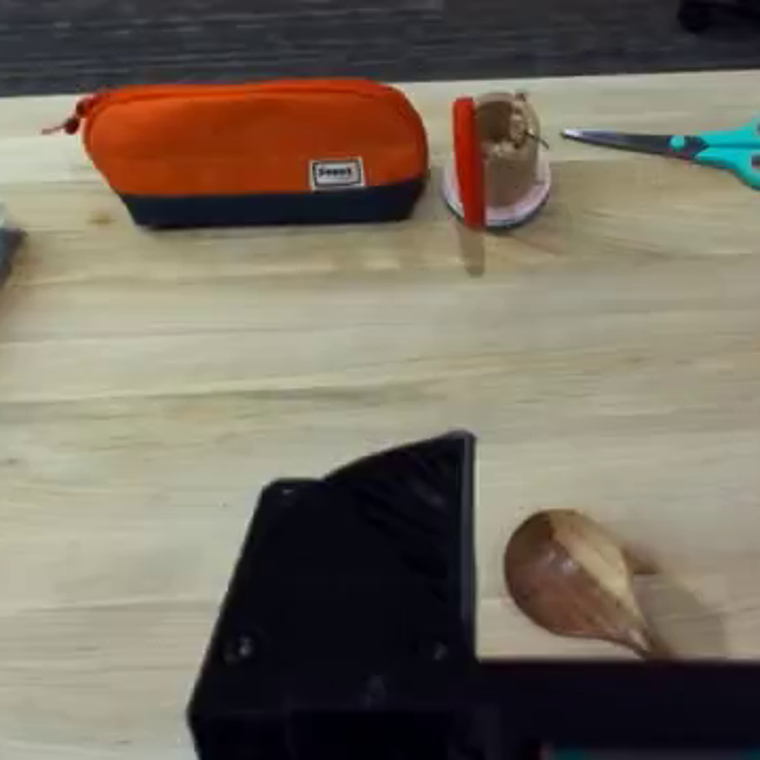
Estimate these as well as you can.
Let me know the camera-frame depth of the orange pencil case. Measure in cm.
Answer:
About 51.7 cm
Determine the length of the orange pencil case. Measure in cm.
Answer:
About 23.1 cm
